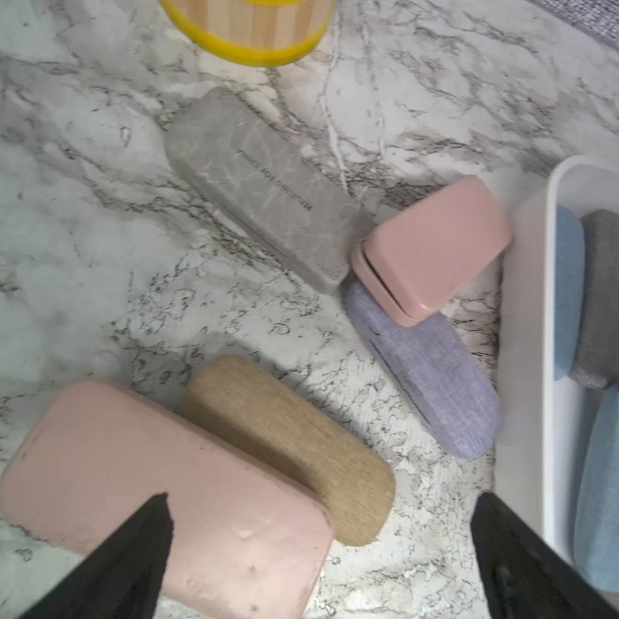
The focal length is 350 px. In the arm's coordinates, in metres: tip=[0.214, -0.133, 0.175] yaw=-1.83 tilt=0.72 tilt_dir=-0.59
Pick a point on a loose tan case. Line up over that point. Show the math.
Loose tan case: pixel (292, 445)
Going straight down, the gripper lands at: (257, 443)
Offset right in the image ≈ 0.022 m
Offset up in the image ≈ -0.001 m
Image right, in the arm's axes = (cos(yaw), sin(yaw)) = (cos(-1.83), sin(-1.83)) = (-0.256, -0.967)
Image up, in the arm's axes = (-sin(yaw), cos(yaw)) = (0.967, -0.256)
Move = offset right × image right + offset up × image up = 0.022 × (-0.256, -0.967) + (-0.001) × (0.967, -0.256) = (-0.007, -0.021) m
Target = tip + move = (0.214, -0.133) + (-0.007, -0.021) = (0.207, -0.154) m
Length of the move = √((-0.007)² + (-0.021)²) = 0.022 m
Lined up to begin with (within 0.02 m)? 0.022 ≥ 0.02, so no
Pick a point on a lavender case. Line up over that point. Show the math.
Lavender case: pixel (426, 375)
Going straight down, the gripper lands at: (257, 443)
Offset right in the image ≈ 0.120 m
Offset up in the image ≈ 0.040 m
Image right, in the arm's axes = (cos(yaw), sin(yaw)) = (cos(-1.83), sin(-1.83)) = (-0.256, -0.967)
Image up, in the arm's axes = (-sin(yaw), cos(yaw)) = (0.967, -0.256)
Move = offset right × image right + offset up × image up = 0.120 × (-0.256, -0.967) + 0.040 × (0.967, -0.256) = (0.008, -0.126) m
Target = tip + move = (0.214, -0.133) + (0.008, -0.126) = (0.222, -0.259) m
Length of the move = √(0.008² + (-0.126)²) = 0.126 m
Lined up to begin with (within 0.02 m)? 0.126 ≥ 0.02, so no
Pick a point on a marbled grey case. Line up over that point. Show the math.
Marbled grey case: pixel (264, 187)
Going straight down, the gripper lands at: (257, 443)
Offset right in the image ≈ 0.001 m
Offset up in the image ≈ 0.165 m
Image right, in the arm's axes = (cos(yaw), sin(yaw)) = (cos(-1.83), sin(-1.83)) = (-0.256, -0.967)
Image up, in the arm's axes = (-sin(yaw), cos(yaw)) = (0.967, -0.256)
Move = offset right × image right + offset up × image up = 0.001 × (-0.256, -0.967) + 0.165 × (0.967, -0.256) = (0.159, -0.043) m
Target = tip + move = (0.214, -0.133) + (0.159, -0.043) = (0.373, -0.176) m
Length of the move = √(0.159² + (-0.043)²) = 0.165 m
Lined up to begin with (within 0.02 m)? 0.165 ≥ 0.02, so no
